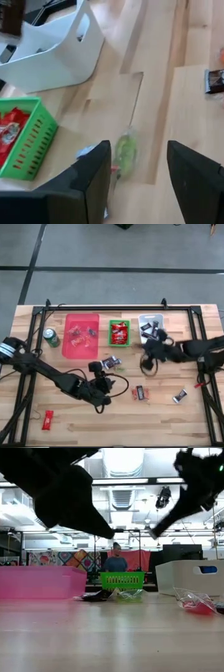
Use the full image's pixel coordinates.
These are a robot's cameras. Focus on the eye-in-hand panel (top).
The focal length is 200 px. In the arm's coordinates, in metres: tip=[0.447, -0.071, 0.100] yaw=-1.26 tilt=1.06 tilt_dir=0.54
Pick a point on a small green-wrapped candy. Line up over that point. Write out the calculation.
Small green-wrapped candy: at (124, 149)
Where the gripper would land: (176, 198)
Gap right in the image ≈ -0.050 m
Gap up in the image ≈ 0.060 m
Image right, in the arm's axes = (cos(yaw), sin(yaw)) = (cos(-1.26), sin(-1.26)) = (0.306, -0.952)
Image up, in the arm's axes = (-sin(yaw), cos(yaw)) = (0.952, 0.306)
Move = gap right × image right + gap up × image up = -0.050 × (0.306, -0.952) + 0.060 × (0.952, 0.306) = (0.042, 0.066) m
Target = tip + move = (0.447, -0.071) + (0.042, 0.066) = (0.489, -0.005) m
Distance to move = √(0.042² + 0.066²) = 0.078 m
Already lined up (within 0.02 m)? 0.078 ≥ 0.02, so no
